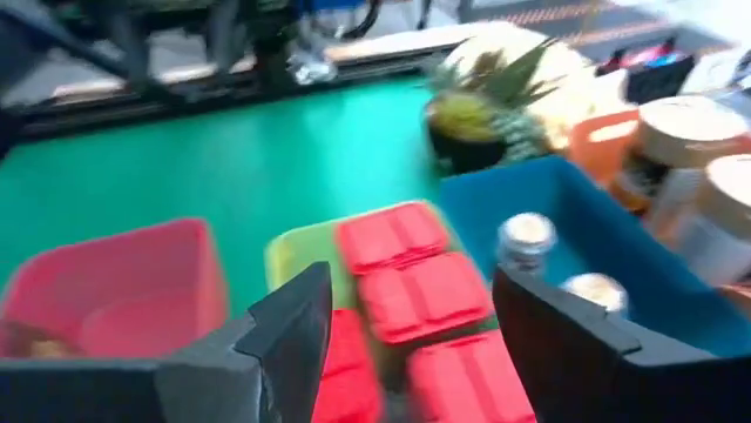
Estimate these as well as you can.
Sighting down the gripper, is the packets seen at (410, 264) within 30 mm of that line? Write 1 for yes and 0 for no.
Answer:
0
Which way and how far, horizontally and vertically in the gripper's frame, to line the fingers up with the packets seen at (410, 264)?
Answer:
6 mm to the right / 54 mm down
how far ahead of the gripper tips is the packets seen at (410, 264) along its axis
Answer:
108 mm
